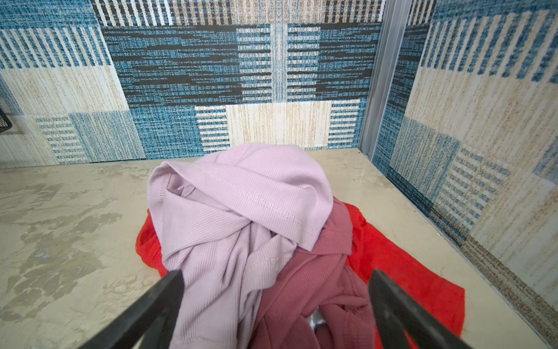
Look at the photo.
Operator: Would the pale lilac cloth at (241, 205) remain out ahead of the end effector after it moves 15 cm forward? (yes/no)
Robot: no
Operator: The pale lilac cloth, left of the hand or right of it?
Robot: left
